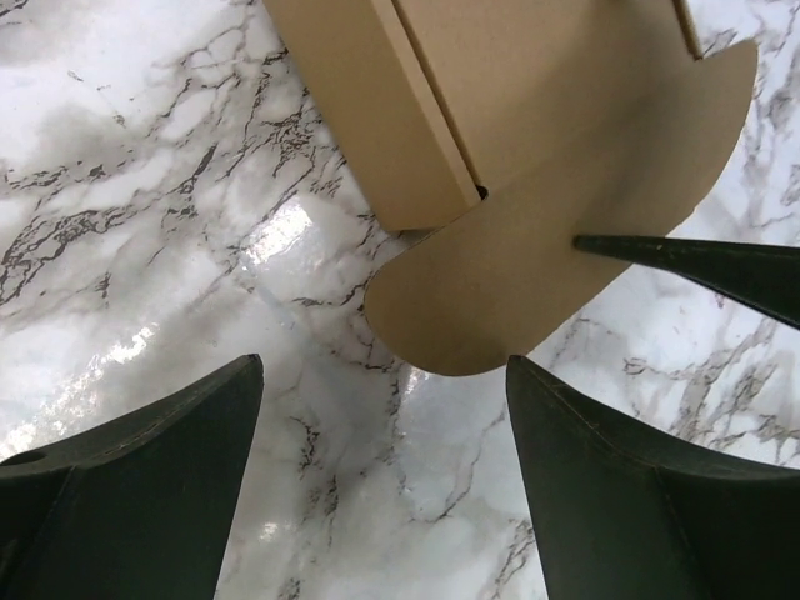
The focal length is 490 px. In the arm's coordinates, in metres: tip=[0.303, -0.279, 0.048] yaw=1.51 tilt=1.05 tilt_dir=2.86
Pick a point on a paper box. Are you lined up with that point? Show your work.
Paper box: at (525, 113)
Where the gripper would land if lowered vertically: (355, 368)
Offset right in the picture ≈ 0.030 m
Offset up in the picture ≈ 0.069 m
Picture right, in the arm's axes = (cos(yaw), sin(yaw)) = (cos(1.51), sin(1.51)) = (0.061, 0.998)
Picture up, in the arm's axes = (-sin(yaw), cos(yaw)) = (-0.998, 0.061)
Move = offset right × picture right + offset up × picture up = 0.030 × (0.061, 0.998) + 0.069 × (-0.998, 0.061) = (-0.067, 0.034) m
New position = tip + move = (0.303, -0.279) + (-0.067, 0.034) = (0.236, -0.245) m
Length of the move = √((-0.067)² + 0.034²) = 0.075 m
Lined up (within 0.02 m)? 0.075 ≥ 0.02, so no
